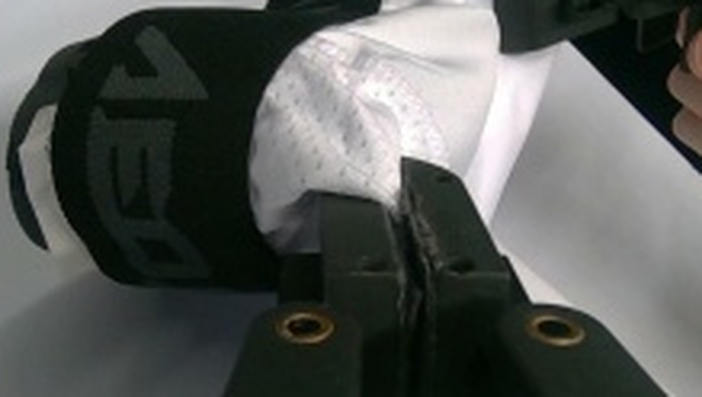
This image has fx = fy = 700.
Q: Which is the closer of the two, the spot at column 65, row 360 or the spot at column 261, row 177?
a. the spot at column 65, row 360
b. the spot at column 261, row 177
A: b. the spot at column 261, row 177
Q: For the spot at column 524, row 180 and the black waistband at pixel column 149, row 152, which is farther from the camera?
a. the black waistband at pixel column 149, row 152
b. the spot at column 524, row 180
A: b. the spot at column 524, row 180
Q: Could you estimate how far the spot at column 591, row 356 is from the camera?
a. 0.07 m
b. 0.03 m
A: a. 0.07 m
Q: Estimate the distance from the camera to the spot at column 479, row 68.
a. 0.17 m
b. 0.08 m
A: a. 0.17 m
